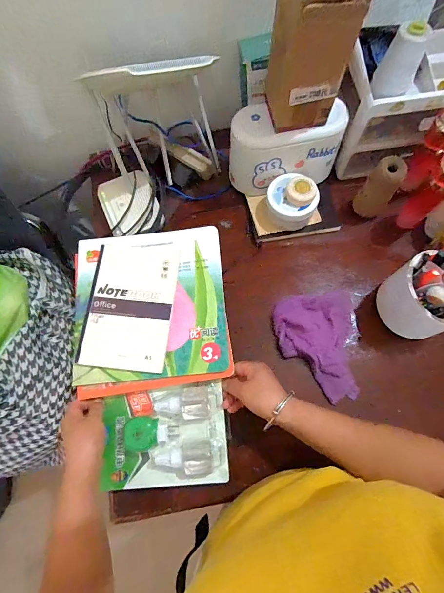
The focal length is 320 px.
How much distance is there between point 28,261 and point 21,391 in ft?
0.849

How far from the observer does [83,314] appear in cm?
51.9

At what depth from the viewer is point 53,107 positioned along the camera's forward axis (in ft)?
2.139

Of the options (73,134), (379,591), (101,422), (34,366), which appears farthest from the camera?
(73,134)

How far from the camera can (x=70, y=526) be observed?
1.166ft

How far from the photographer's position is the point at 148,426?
451 mm

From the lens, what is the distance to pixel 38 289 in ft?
2.226

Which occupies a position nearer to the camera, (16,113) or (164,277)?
(164,277)

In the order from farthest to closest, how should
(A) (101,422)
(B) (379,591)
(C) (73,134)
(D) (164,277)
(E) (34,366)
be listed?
(C) (73,134) → (E) (34,366) → (D) (164,277) → (A) (101,422) → (B) (379,591)

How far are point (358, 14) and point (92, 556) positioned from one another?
0.710m

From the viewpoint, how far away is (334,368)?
53.2cm

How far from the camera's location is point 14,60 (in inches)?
23.04

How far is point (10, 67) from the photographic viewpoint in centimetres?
58.9

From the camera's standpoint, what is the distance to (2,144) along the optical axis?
25.23 inches

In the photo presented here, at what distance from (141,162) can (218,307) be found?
0.337m

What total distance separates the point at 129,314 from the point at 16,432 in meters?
0.363

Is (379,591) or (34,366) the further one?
(34,366)

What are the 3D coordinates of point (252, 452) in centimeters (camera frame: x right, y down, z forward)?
(5.1, 25.5, 51.6)

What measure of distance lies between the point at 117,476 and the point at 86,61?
2.462 feet

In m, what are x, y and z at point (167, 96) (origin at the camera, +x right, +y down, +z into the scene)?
(-0.100, -0.369, 0.584)

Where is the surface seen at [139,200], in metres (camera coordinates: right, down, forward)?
(-0.166, -0.193, 0.632)

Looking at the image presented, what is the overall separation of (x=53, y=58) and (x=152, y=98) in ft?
0.722

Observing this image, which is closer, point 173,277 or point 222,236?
point 173,277
